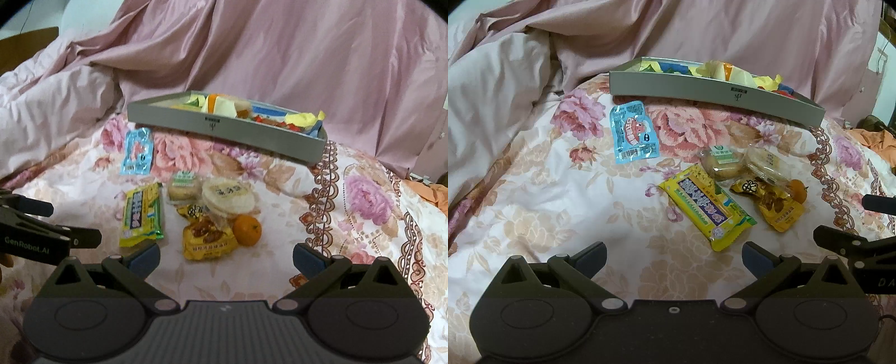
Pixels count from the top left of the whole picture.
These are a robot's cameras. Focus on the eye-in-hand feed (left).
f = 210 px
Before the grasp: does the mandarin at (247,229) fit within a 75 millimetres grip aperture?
Yes
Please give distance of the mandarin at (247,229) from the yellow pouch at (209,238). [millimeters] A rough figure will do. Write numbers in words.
Forty-seven millimetres
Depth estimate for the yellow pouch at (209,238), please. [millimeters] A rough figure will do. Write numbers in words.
Two hundred forty-two millimetres
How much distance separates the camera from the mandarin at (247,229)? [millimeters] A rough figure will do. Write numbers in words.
Two hundred forty-four millimetres
